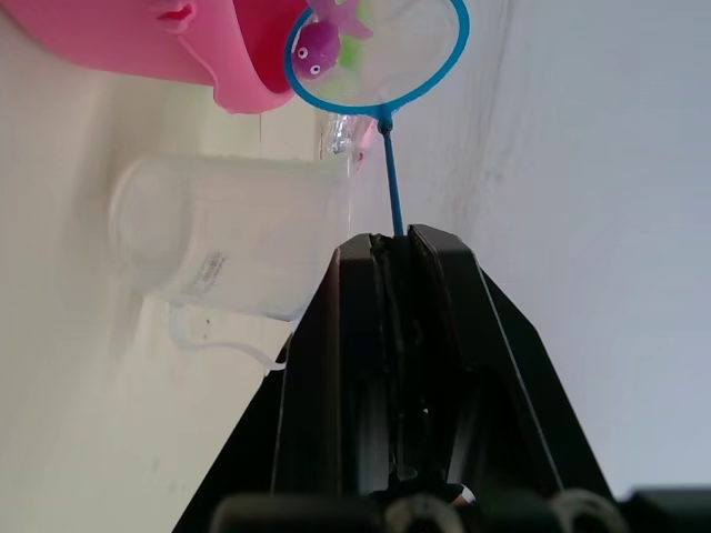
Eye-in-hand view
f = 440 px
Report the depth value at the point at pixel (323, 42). I'd estimate 16.4 cm.
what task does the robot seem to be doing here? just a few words scooping up toys with a net
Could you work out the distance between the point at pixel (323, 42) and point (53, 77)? roughly 10.1 cm
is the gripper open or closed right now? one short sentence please the gripper is closed around a thin blue handle.
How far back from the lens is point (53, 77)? 15.8 cm, roughly.
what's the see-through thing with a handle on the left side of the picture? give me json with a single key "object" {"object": "clear plastic jug"}
